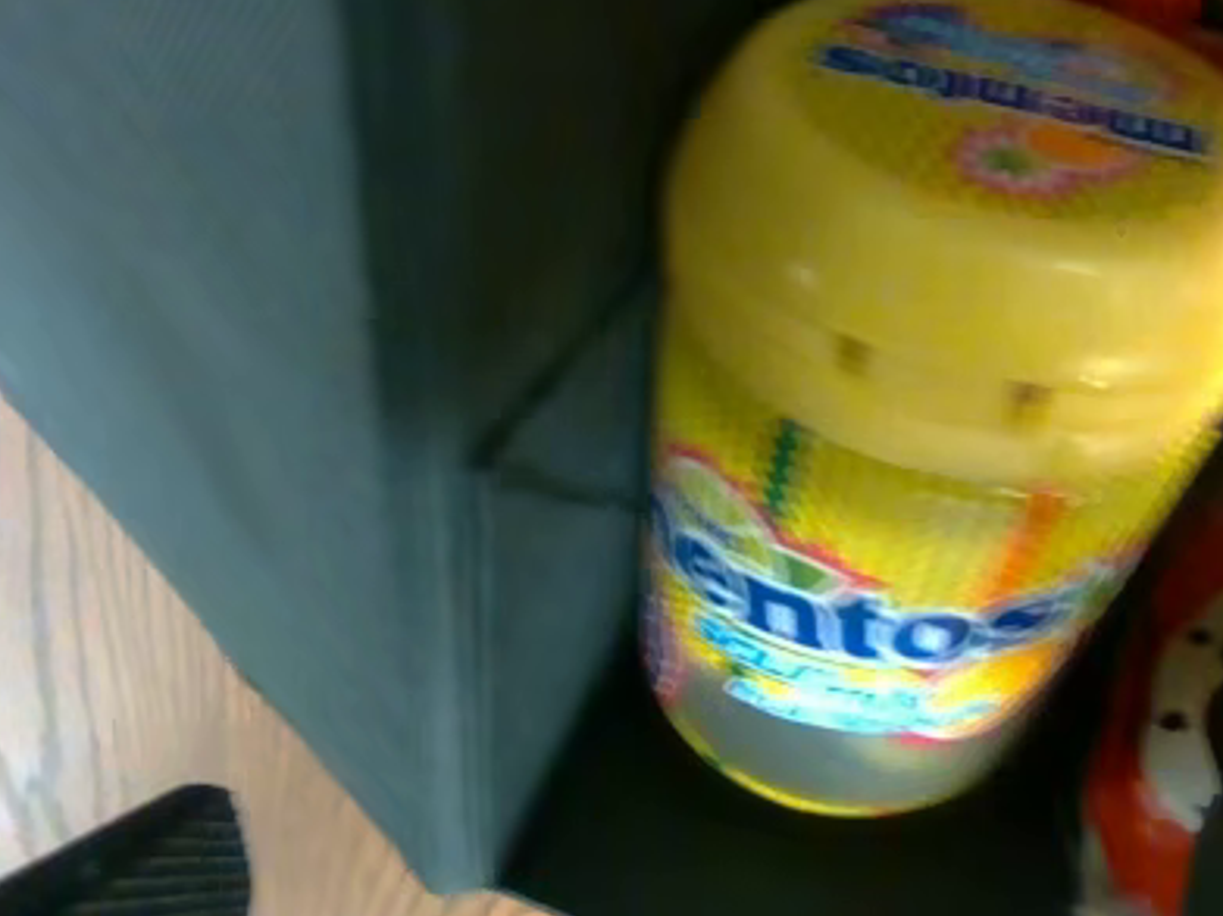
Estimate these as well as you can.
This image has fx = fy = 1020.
Q1. is the container at (983,201) thinner than 10 cm across
Options: No | Yes
A1. Yes

Q2. The container at (983,201) length?
Options: 4.7 cm | 9.0 cm | 32.3 cm | 17.0 cm
A2. 9.0 cm

